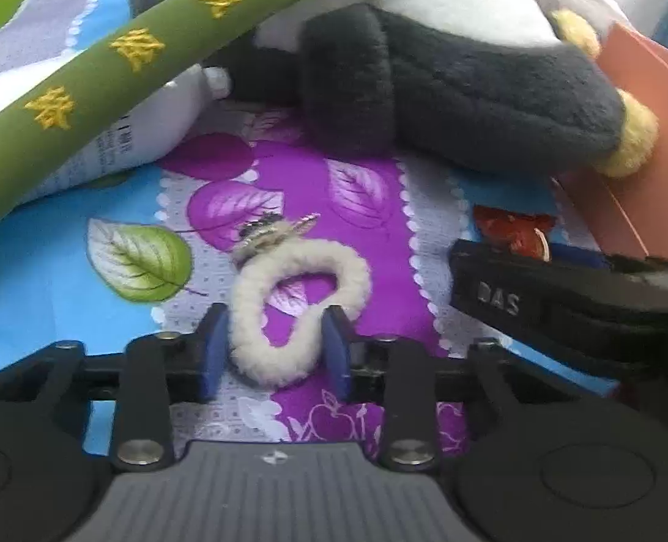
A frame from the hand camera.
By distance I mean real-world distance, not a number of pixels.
The distance of pixel (x=301, y=366) from pixel (x=218, y=93) is about 13.6 cm.
Pixel (x=239, y=18) lies at a distance from pixel (x=590, y=80) of about 17.4 cm.
Pixel (x=479, y=151) appears at a camera distance of 21.9 cm.
From pixel (x=430, y=307) to pixel (x=415, y=253) it is 2.8 cm.
Checking pixel (x=430, y=307) against pixel (x=239, y=18), the one with less depth is pixel (x=239, y=18).
Relative to the camera, pixel (x=218, y=93) is deeper than pixel (x=301, y=366) by 5.0 cm.
The photo places pixel (x=415, y=253) at a depth of 21.6 cm.
Looking through the camera, pixel (x=590, y=80) is about 19.4 cm away.
